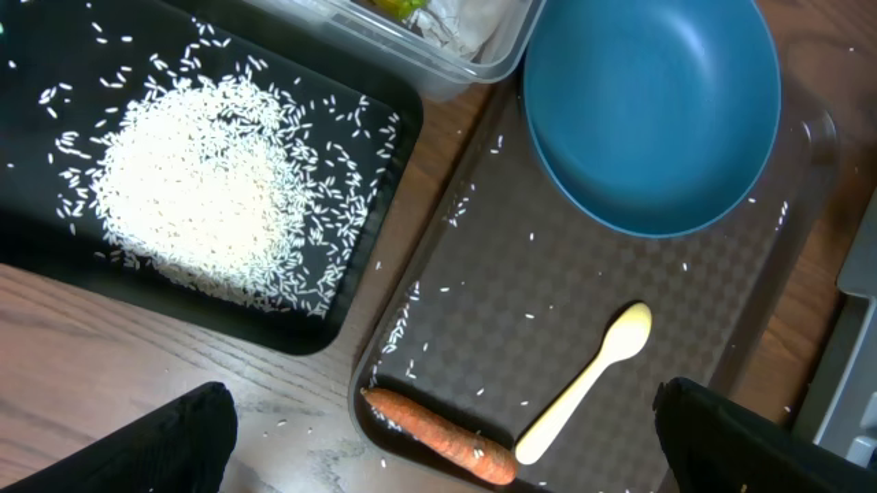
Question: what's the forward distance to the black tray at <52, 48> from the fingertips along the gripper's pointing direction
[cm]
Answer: It's 22.6 centimetres.

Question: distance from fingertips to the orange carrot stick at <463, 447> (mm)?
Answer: Something like 255 millimetres.

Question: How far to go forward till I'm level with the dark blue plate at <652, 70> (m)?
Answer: The dark blue plate at <652, 70> is 0.311 metres ahead.

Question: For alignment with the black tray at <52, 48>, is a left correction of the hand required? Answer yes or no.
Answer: Yes

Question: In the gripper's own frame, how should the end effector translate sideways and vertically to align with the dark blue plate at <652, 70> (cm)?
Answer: In the tool frame, pointing the fingers straight at the dark blue plate at <652, 70> calls for a shift of 17.0 centimetres to the right and 4.4 centimetres up.

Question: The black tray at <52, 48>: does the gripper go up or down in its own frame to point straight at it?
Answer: To aim directly at the black tray at <52, 48>, the end effector must shift, in its own frame, up.

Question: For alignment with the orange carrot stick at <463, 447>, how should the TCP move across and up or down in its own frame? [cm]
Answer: Aligning the claw with the orange carrot stick at <463, 447> in gripper coordinates takes 1.7 centimetres to the right and 20.1 centimetres down.

